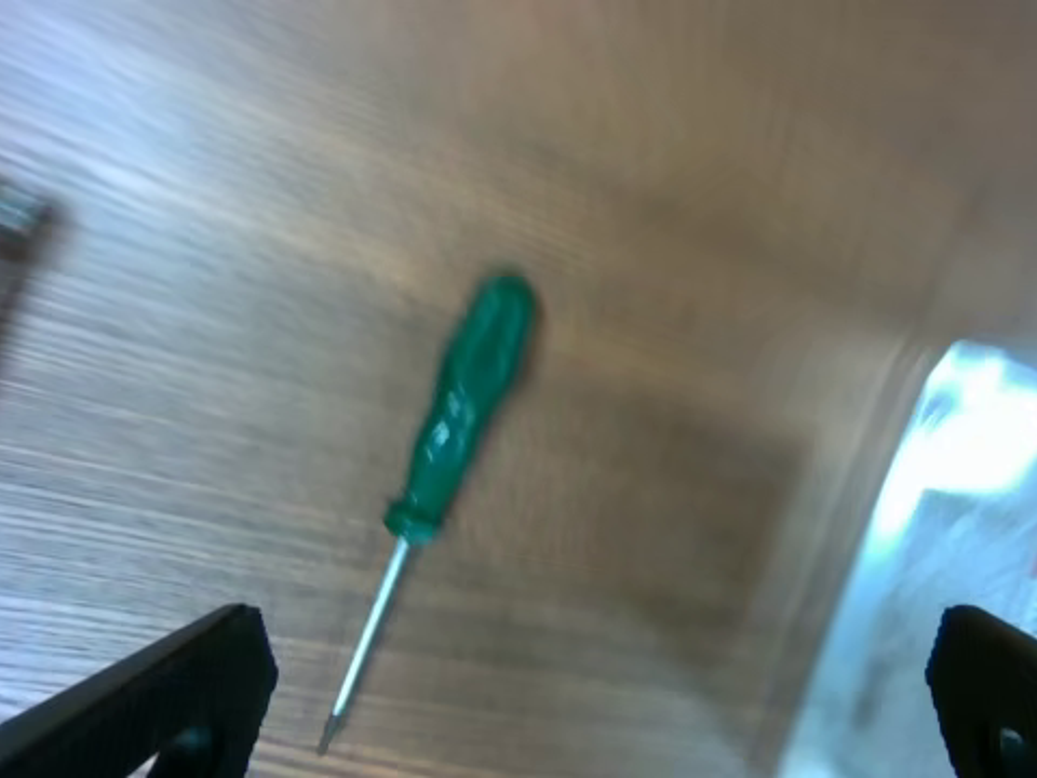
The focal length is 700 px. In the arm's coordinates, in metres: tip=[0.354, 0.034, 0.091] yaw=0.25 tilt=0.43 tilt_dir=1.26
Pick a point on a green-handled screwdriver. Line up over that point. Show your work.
Green-handled screwdriver: pixel (487, 346)
Spot straight below the gripper: (512, 474)
Offset right in the image: about -0.008 m
Offset up in the image: about 0.036 m
Image right, in the arm's axes = (cos(yaw), sin(yaw)) = (cos(0.25), sin(0.25)) = (0.969, 0.247)
Image up, in the arm's axes = (-sin(yaw), cos(yaw)) = (-0.247, 0.969)
Move = offset right * image right + offset up * image up = -0.008 * (0.969, 0.247) + 0.036 * (-0.247, 0.969) = (-0.017, 0.033) m
Target = tip + move = (0.354, 0.034) + (-0.017, 0.033) = (0.337, 0.067) m
Distance to move = sqrt((-0.017)^2 + 0.033^2) = 0.037 m
Lined up before moving (within 0.02 m)? 0.037 >= 0.02, so no
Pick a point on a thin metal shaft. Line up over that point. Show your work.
Thin metal shaft: pixel (400, 550)
Spot straight below the gripper: (512, 474)
Offset right in the image: about -0.031 m
Offset up in the image: about -0.020 m
Image right, in the arm's axes = (cos(yaw), sin(yaw)) = (cos(0.25), sin(0.25)) = (0.969, 0.247)
Image up, in the arm's axes = (-sin(yaw), cos(yaw)) = (-0.247, 0.969)
Move = offset right * image right + offset up * image up = -0.031 * (0.969, 0.247) + (-0.020) * (-0.247, 0.969) = (-0.025, -0.027) m
Target = tip + move = (0.354, 0.034) + (-0.025, -0.027) = (0.329, 0.007) m
Distance to move = sqrt((-0.025)^2 + (-0.027)^2) = 0.037 m
Lined up before moving (within 0.02 m)? 0.037 >= 0.02, so no
